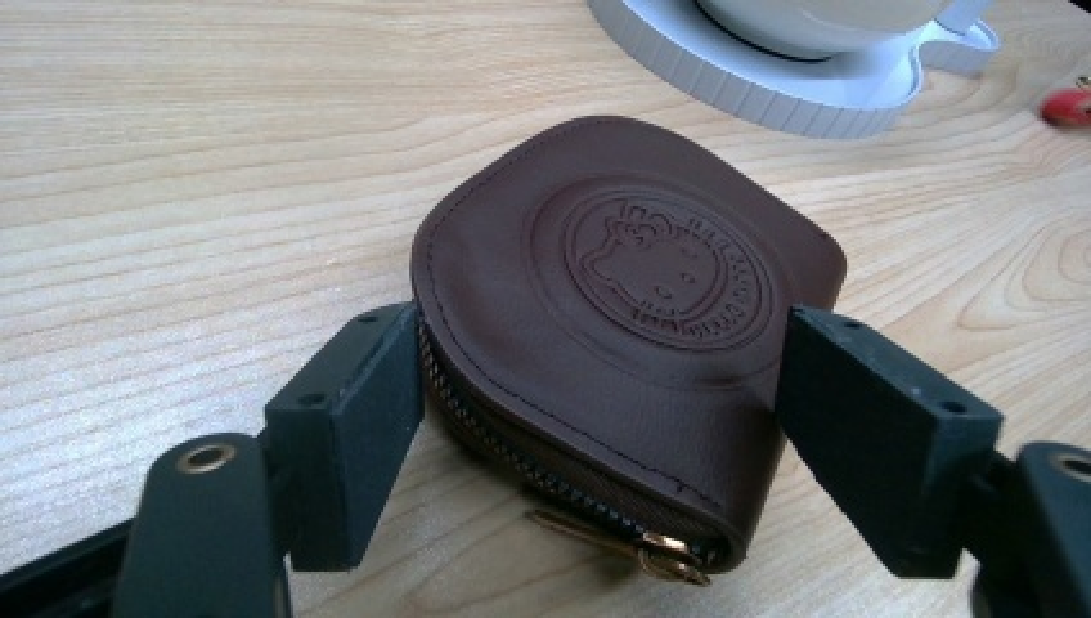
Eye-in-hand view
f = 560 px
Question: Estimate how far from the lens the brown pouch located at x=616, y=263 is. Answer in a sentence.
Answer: Seen from the camera, the brown pouch located at x=616, y=263 lies at a depth of 12.1 centimetres.

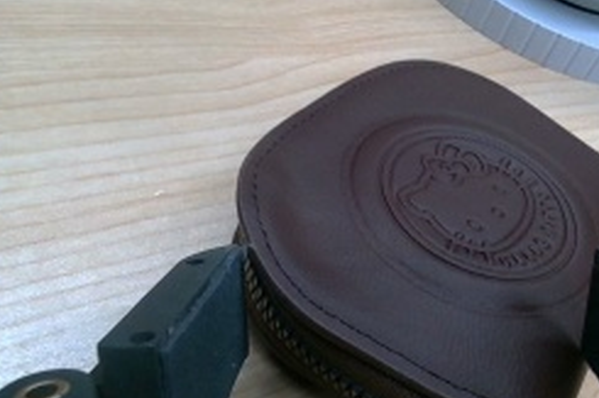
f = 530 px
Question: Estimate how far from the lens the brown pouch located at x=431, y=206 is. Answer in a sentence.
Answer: Seen from the camera, the brown pouch located at x=431, y=206 lies at a depth of 11.9 centimetres.

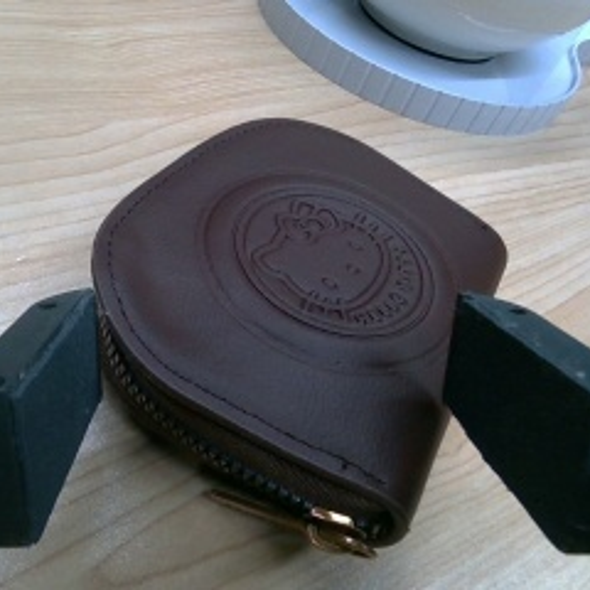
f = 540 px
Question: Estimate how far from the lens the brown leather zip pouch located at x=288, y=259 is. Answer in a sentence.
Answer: Seen from the camera, the brown leather zip pouch located at x=288, y=259 lies at a depth of 12.3 centimetres.

